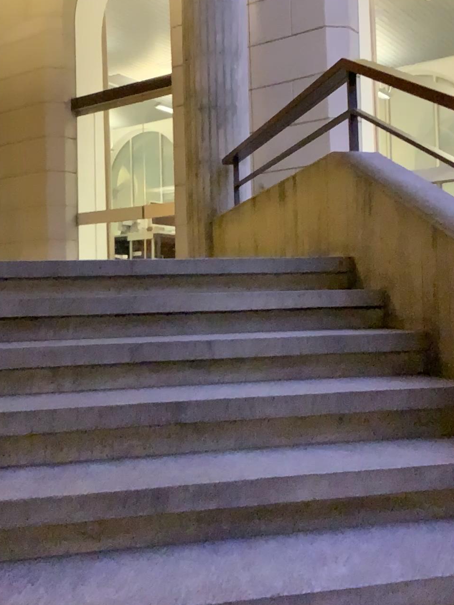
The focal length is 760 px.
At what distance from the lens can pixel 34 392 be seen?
2255mm

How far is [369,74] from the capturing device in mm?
3199

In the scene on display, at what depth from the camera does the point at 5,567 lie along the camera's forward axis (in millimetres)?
1703

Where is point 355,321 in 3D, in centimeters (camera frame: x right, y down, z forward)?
(49, 7, 293)

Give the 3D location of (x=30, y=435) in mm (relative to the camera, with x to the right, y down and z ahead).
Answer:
(-543, 367, 2129)

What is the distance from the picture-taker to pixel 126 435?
2.21 m

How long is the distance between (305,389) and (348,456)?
396mm

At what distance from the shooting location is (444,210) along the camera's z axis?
106 inches

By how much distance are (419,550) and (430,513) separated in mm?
234

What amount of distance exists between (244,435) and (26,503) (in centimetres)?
70

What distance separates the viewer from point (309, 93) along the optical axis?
404 centimetres

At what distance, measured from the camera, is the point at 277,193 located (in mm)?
4394

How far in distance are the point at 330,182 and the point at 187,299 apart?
1.04 meters

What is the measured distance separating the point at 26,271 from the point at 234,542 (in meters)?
1.68

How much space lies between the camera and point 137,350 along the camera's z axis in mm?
2502

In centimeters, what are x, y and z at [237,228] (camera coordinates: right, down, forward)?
(7, -47, 482)

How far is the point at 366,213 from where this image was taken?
3.22 meters
